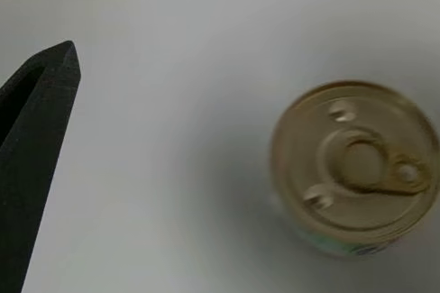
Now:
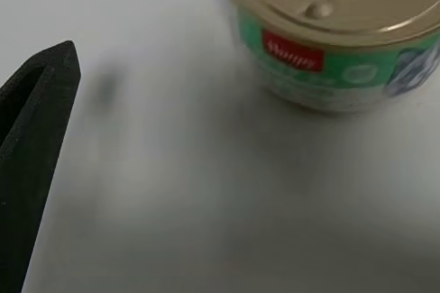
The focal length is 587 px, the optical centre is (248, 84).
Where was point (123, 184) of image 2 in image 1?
[183, 246]
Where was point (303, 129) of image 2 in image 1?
[298, 251]
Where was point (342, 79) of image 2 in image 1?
[323, 240]
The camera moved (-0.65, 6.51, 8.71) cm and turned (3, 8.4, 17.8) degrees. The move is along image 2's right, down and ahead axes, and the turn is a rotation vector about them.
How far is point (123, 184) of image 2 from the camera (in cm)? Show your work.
Match in image 1: (183, 246)
Lens distortion: small
Without the rotation = (183, 246) rotated by (-3, -8.4, -17.8) degrees = (154, 309)
Disparity in y = 309 - 184 = 125 px
Pixels from centre = 309 - 84 = 225 px
Depth = (focal length · move down - pixels from centre · move ahead) / disparity = (587 · 6.51 - 225 · 8.71) / 125 = (3821.37 - 1959.75) / 125 = 1861.62 / 125 = 14.9 cm
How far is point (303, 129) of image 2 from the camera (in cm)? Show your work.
Match in image 1: (298, 251)
Lens distortion: small
Without the rotation = (298, 251) rotated by (-3, -8.4, -17.8) degrees = (267, 272)
Disparity in y = 272 - 129 = 143 px
Pixels from centre = 272 - 84 = 188 px
Depth = (focal length · move down - pixels from centre · move ahead) / disparity = (587 · 6.51 - 188 · 8.71) / 143 = (3821.37 - 1637.48) / 143 = 2183.89 / 143 = 15.3 cm
